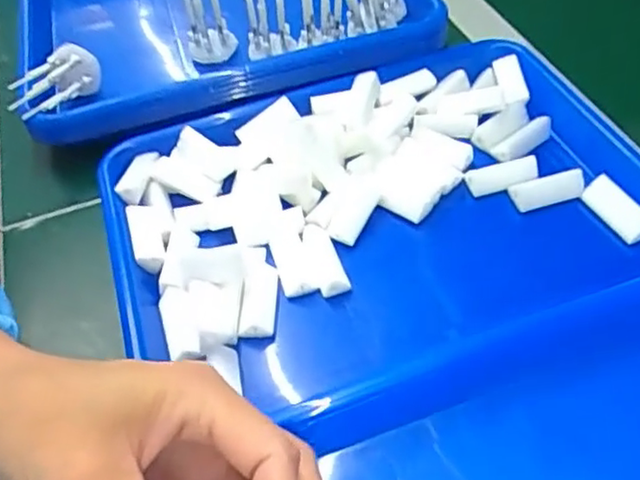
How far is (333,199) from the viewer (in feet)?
1.34

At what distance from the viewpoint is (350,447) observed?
1.023ft

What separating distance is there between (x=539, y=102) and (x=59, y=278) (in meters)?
0.37

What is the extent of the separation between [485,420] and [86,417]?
0.20 metres

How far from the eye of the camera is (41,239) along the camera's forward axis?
0.44 meters

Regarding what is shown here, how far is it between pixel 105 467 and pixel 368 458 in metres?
0.15

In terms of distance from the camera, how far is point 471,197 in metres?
0.41

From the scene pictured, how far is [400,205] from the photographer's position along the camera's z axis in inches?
15.90

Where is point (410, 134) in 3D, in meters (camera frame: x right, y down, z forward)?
(0.064, -0.075, 0.440)

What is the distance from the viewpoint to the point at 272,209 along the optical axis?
40.0 cm

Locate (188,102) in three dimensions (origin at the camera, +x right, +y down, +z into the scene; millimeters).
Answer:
(-95, -100, 452)

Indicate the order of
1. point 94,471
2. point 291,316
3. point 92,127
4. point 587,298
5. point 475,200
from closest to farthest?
point 94,471
point 587,298
point 291,316
point 475,200
point 92,127

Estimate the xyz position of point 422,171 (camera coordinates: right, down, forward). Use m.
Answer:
(0.068, -0.045, 0.410)

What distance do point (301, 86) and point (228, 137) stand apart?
0.231 ft

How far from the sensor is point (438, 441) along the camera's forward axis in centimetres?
31.7

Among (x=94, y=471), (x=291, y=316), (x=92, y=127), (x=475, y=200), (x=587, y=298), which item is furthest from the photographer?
(x=92, y=127)

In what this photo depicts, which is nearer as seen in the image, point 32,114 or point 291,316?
point 291,316

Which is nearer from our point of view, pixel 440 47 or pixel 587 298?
pixel 587 298

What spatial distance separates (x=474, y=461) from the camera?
0.31m

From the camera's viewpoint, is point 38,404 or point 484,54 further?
point 484,54

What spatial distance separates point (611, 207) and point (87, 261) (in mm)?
357

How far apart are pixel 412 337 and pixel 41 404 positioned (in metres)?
0.20

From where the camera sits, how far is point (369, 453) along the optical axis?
31.2cm
